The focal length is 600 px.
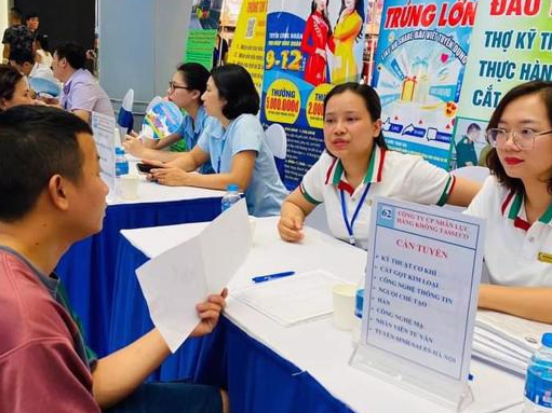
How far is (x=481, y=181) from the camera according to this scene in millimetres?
2383

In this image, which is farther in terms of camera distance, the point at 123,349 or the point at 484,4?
the point at 484,4

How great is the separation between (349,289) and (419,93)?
199 cm

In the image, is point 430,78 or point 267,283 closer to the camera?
point 267,283

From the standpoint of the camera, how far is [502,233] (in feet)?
5.45

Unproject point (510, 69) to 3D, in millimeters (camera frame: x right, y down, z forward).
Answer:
(1078, -634, 2784)

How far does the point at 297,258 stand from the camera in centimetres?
187

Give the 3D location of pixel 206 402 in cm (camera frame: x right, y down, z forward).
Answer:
(-17, 46, 144)

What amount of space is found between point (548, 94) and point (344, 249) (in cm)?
77

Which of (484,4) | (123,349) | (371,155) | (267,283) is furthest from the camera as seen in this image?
(484,4)

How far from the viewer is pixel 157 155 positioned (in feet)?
10.9

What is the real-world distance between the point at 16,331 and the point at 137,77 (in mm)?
4436

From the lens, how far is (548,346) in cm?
105

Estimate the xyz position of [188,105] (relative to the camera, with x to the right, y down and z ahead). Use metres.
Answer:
(-0.51, -0.59, 3.46)

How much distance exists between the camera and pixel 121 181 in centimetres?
254

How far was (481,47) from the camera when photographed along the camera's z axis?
2.88m

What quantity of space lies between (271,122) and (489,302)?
266 cm

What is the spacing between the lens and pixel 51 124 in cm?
101

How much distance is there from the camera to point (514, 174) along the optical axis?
5.14ft

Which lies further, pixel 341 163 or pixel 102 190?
pixel 341 163

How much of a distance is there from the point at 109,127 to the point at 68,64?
2389 mm

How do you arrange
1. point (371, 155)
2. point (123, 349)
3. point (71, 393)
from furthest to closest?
1. point (371, 155)
2. point (123, 349)
3. point (71, 393)

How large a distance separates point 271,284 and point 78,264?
1148mm
